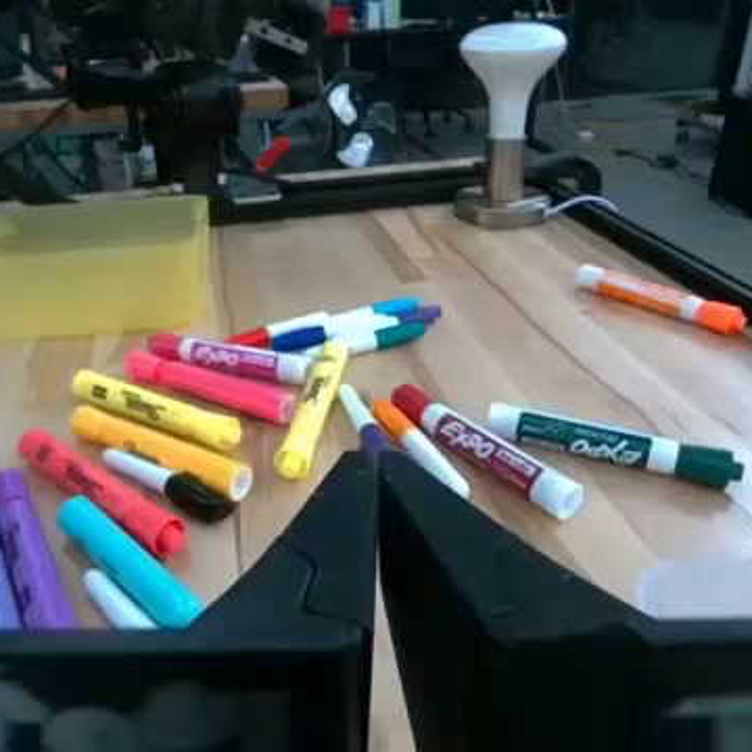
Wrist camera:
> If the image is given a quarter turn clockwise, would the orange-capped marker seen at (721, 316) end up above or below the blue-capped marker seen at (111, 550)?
Below.
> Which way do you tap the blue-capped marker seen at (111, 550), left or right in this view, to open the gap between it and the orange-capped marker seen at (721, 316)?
Left.
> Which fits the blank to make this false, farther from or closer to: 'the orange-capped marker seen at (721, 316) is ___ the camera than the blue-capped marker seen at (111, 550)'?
Closer to.
